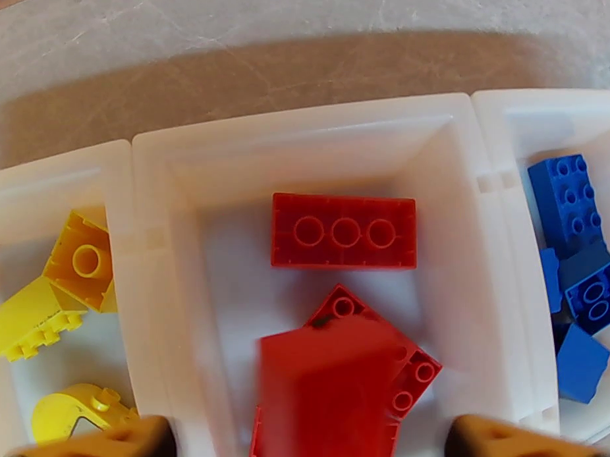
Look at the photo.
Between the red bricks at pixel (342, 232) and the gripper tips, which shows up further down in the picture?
the gripper tips

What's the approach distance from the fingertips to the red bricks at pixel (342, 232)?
about 105 mm

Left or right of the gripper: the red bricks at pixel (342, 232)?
right

